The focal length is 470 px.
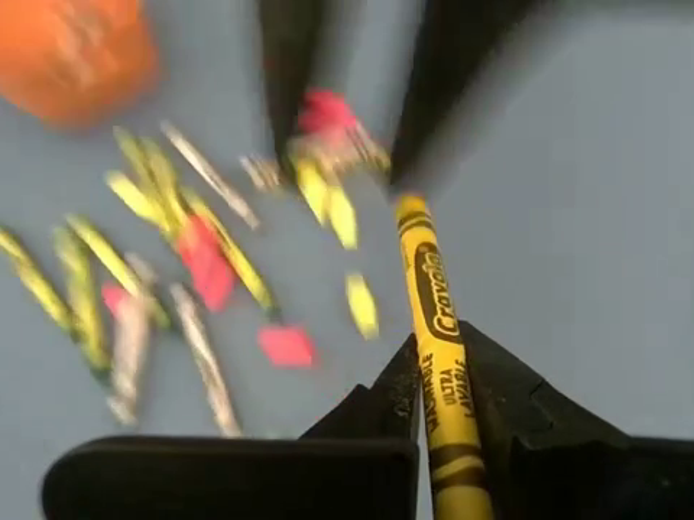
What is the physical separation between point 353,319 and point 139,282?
11.4 cm

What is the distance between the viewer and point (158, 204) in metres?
0.28

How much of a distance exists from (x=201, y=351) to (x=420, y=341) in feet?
0.59

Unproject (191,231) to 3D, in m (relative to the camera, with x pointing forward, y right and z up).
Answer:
(0.262, -0.085, 0.015)

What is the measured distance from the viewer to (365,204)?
279mm

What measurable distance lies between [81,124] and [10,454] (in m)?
0.19

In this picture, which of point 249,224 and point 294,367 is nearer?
point 294,367

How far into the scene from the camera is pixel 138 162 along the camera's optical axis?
11.24 inches

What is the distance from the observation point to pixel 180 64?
1.046 feet

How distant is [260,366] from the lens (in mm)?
247

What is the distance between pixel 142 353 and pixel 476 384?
220 millimetres

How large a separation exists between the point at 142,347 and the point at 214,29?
0.724 ft

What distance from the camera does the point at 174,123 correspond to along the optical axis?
0.991 feet

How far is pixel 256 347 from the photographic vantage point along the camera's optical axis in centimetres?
25.0

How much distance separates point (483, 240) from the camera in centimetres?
26.9

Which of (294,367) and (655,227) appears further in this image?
(655,227)

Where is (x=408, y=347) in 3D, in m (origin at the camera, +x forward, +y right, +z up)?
(0.092, 0.012, -0.017)

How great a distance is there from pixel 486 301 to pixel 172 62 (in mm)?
256

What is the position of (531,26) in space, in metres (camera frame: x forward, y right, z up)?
(0.112, 0.045, 0.057)

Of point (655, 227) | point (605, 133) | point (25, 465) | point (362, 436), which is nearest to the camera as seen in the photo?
point (362, 436)

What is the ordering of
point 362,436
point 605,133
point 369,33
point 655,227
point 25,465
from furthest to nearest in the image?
point 369,33 → point 605,133 → point 655,227 → point 25,465 → point 362,436

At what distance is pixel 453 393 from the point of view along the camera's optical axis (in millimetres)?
78

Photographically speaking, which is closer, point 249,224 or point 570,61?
point 249,224
